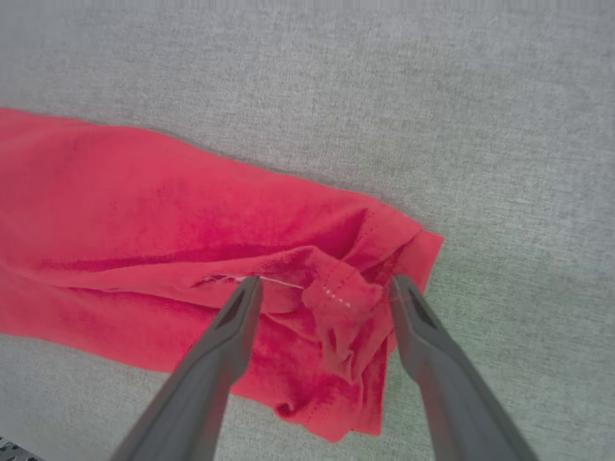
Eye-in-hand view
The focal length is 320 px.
closer to viewer the spot at pixel (3, 423) vs the spot at pixel (348, 206) ... The spot at pixel (348, 206)
the spot at pixel (319, 126) distance from lens ... 15 cm
Euclidean distance the spot at pixel (307, 38) to the spot at pixel (348, 206) ... 10 cm
the spot at pixel (301, 410) distance from lens ... 13 cm
the spot at pixel (470, 280) camera range ... 13 cm
the spot at pixel (46, 267) z distance from camera ... 16 cm
camera depth of the spot at pixel (307, 38) ... 16 cm
